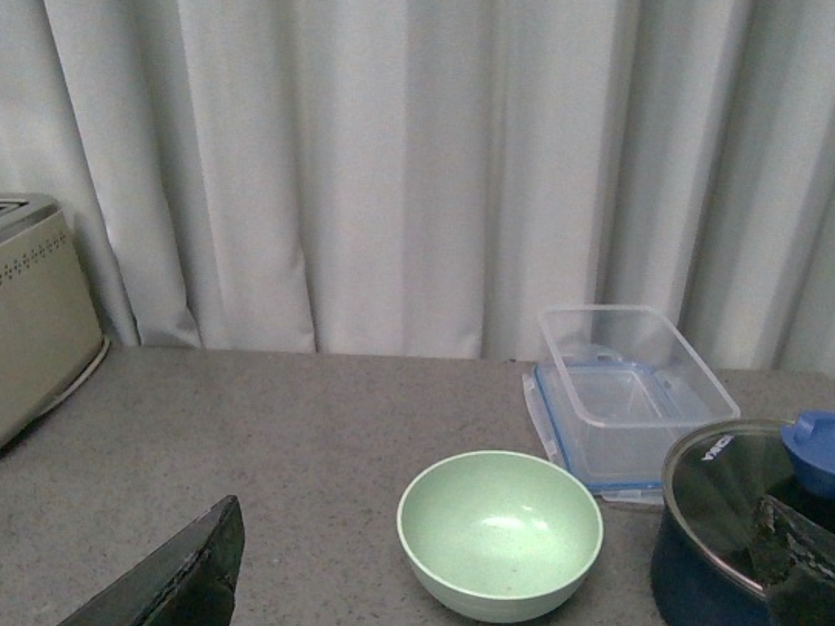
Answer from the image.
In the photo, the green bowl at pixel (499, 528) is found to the right of the gripper.
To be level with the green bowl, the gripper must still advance 26.4 cm.
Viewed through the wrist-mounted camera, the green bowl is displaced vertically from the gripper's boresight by 26.1 cm down.
